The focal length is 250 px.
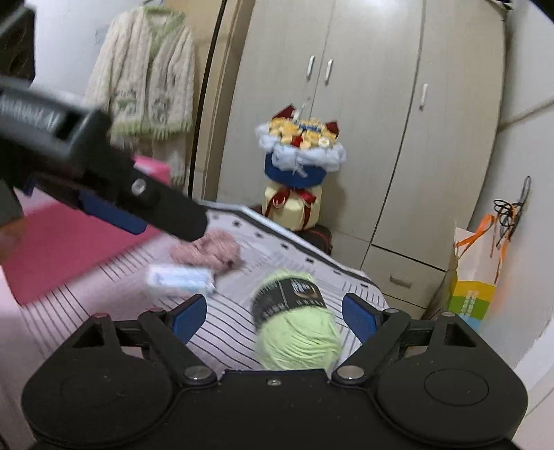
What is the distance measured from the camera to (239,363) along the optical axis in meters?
0.232

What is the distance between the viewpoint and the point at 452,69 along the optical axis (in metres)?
0.608

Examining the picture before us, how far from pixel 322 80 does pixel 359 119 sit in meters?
0.210

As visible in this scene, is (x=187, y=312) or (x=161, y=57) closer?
(x=187, y=312)

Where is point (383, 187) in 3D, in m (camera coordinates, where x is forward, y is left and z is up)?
(0.879, -0.405, 0.195)

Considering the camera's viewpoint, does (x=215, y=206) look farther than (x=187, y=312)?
Yes

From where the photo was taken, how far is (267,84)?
0.913 m

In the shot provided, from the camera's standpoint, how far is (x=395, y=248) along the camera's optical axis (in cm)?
93.6

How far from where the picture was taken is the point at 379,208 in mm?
913

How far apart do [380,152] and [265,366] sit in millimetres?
858

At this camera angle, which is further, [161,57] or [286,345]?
[161,57]

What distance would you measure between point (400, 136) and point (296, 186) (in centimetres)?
43.5

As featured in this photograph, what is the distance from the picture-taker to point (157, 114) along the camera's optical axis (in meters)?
1.025

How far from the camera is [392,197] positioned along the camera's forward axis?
2.884 feet

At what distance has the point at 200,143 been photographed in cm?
126.2

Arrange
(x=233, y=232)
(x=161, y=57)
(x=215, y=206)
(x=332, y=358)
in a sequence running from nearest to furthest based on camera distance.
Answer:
(x=332, y=358)
(x=233, y=232)
(x=215, y=206)
(x=161, y=57)

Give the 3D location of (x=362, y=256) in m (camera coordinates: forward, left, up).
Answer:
(1.004, -0.358, -0.066)

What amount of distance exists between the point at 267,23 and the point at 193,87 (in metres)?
0.504

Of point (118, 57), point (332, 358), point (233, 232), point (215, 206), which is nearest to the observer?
point (332, 358)

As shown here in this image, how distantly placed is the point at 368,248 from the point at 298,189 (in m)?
0.402

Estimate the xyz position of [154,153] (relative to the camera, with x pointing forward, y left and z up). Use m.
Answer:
(1.231, 0.641, 0.465)

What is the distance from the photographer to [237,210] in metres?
0.571

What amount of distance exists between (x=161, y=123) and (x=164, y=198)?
3.985 feet
